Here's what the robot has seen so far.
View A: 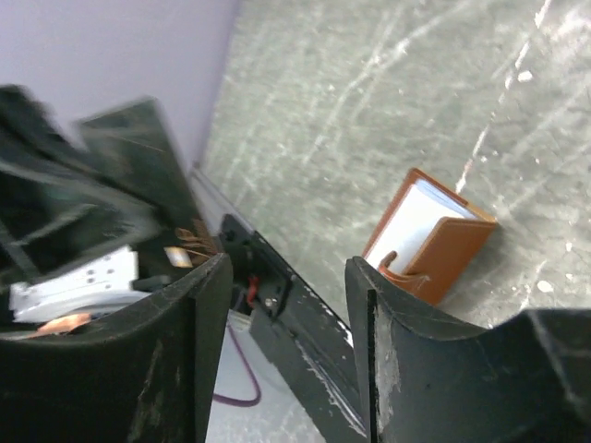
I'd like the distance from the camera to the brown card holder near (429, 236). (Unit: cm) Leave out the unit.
23.3
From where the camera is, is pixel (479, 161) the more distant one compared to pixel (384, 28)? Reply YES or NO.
NO
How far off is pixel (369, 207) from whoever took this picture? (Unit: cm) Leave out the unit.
35.1
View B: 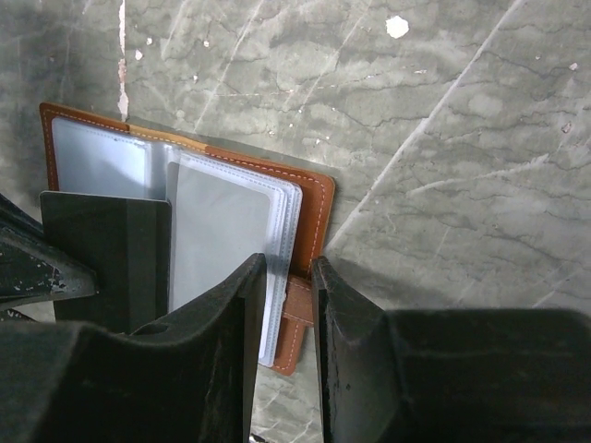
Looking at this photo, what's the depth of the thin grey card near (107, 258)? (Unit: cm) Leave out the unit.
17.0
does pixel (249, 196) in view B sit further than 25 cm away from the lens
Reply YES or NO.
NO
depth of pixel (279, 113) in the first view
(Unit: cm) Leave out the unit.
48.9
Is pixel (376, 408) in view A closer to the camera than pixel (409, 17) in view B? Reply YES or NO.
YES
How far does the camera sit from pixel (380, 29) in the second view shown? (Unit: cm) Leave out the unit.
12.4
